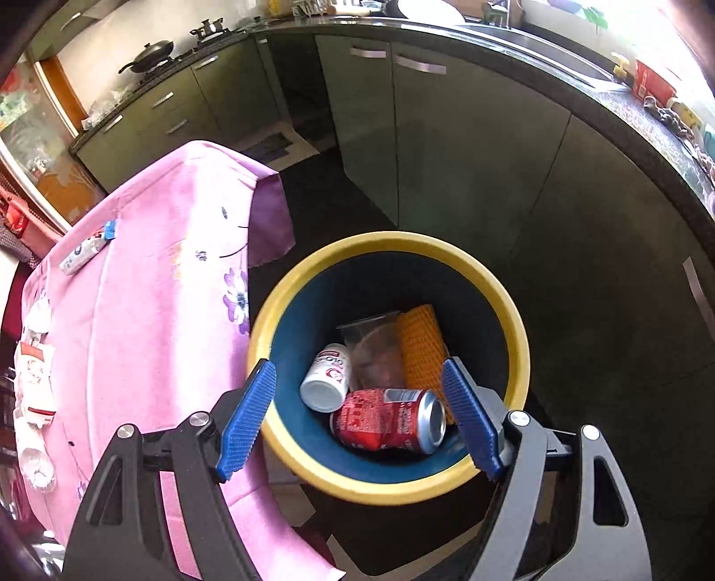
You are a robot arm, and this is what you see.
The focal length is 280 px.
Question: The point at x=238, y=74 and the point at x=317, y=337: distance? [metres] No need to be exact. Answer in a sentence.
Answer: The point at x=317, y=337 lies at a distance from the point at x=238, y=74 of about 1.73 metres.

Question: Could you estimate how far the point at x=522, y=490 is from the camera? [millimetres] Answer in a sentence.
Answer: Measured from the camera, the point at x=522, y=490 is 43 millimetres away.

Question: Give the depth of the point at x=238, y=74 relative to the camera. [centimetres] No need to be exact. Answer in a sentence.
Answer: In camera coordinates, the point at x=238, y=74 has a depth of 114 centimetres.

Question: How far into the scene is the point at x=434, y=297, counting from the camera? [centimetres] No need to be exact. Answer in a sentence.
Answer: The point at x=434, y=297 lies at roughly 29 centimetres from the camera.

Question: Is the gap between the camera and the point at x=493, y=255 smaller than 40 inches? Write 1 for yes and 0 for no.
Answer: 1

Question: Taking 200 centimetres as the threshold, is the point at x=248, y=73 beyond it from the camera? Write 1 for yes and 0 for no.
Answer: 0

